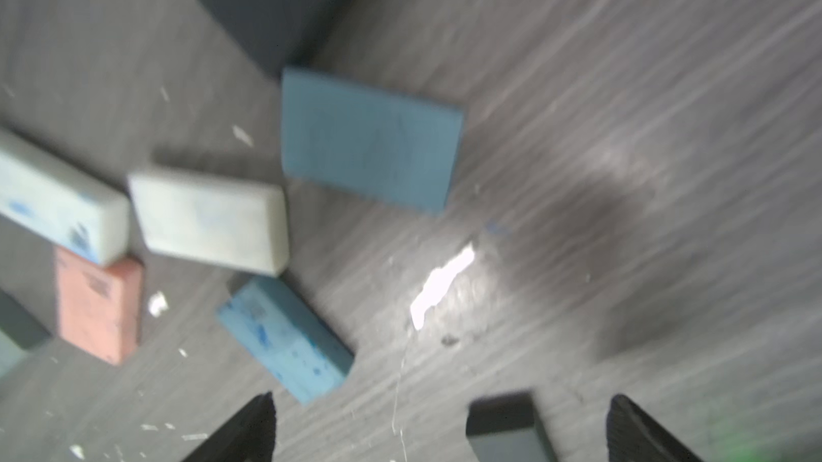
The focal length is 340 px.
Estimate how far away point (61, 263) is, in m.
0.122
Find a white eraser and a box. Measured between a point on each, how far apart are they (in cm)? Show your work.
White eraser: pixel (211, 219), depth ≈ 10.3 cm
Box: pixel (99, 295), depth ≈ 12.4 cm
Gap across the image ≈ 6.1 cm
Depth gap = 12.4 − 10.3 = 2.1 cm
Distance = √(gap across the image² + depth gap²) = √(6.1² + 2.1²) = 6.5 cm
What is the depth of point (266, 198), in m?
0.099
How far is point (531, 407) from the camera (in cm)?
11.8
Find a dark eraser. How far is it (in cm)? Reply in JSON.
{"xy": [506, 432], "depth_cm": 11.6}
